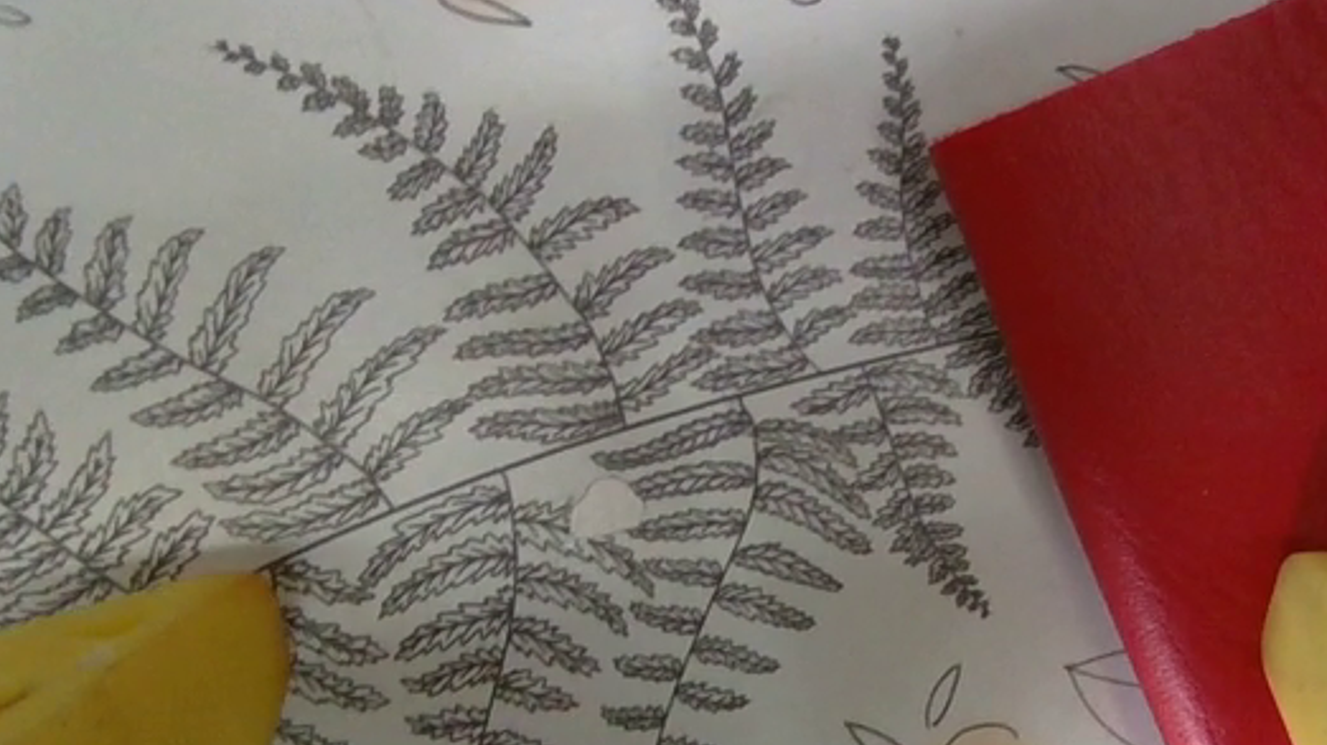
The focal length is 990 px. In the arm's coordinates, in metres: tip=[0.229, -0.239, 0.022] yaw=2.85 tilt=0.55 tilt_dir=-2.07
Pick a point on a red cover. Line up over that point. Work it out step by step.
Red cover: pixel (1269, 242)
Going straight down, the gripper lands at: (763, 590)
Error right in the picture ≈ 0.048 m
Error up in the picture ≈ 0.035 m
Picture right, in the arm's axes = (cos(yaw), sin(yaw)) = (cos(2.85), sin(2.85)) = (-0.958, 0.287)
Picture up, in the arm's axes = (-sin(yaw), cos(yaw)) = (-0.287, -0.958)
Move = error right × picture right + error up × picture up = 0.048 × (-0.958, 0.287) + 0.035 × (-0.287, -0.958) = (-0.056, -0.020) m
Target = tip + move = (0.229, -0.239) + (-0.056, -0.020) = (0.173, -0.259) m
Distance to move = √((-0.056)² + (-0.020)²) = 0.059 m
Lined up before the move (within 0.02 m)? 0.059 ≥ 0.02, so no
